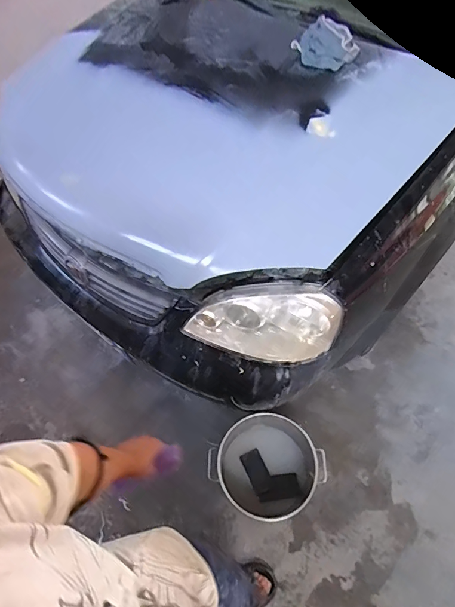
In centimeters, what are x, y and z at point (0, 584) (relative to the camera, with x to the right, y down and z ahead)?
(-11.4, 14.1, 18.3)

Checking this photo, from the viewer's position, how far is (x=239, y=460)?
4.199 ft

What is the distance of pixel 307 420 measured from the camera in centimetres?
147.3

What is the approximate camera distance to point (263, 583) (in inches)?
46.60

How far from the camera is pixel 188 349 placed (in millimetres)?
1062

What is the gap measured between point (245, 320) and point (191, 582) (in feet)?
1.93

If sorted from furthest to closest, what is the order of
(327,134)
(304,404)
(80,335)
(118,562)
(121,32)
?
(80,335), (304,404), (121,32), (327,134), (118,562)

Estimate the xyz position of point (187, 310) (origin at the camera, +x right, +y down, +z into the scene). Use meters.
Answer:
(-0.108, 0.019, 0.996)

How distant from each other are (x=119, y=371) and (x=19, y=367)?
0.45 metres

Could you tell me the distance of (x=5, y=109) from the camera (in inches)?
41.34

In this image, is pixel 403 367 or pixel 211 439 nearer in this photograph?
pixel 211 439

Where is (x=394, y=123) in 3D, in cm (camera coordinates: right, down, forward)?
(45.1, -48.7, 98.7)

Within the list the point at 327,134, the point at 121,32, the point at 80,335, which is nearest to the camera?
the point at 327,134

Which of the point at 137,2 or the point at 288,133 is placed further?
the point at 137,2

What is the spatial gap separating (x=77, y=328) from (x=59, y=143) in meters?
0.86

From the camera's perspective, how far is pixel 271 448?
4.150 feet

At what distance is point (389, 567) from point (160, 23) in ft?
6.47

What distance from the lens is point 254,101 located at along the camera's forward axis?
1.00m

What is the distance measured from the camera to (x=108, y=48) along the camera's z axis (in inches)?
47.54

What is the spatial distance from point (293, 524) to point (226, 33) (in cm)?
167.1

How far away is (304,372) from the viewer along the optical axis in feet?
3.36

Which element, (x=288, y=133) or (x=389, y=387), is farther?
(x=389, y=387)

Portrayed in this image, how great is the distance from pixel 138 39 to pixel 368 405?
5.246 ft
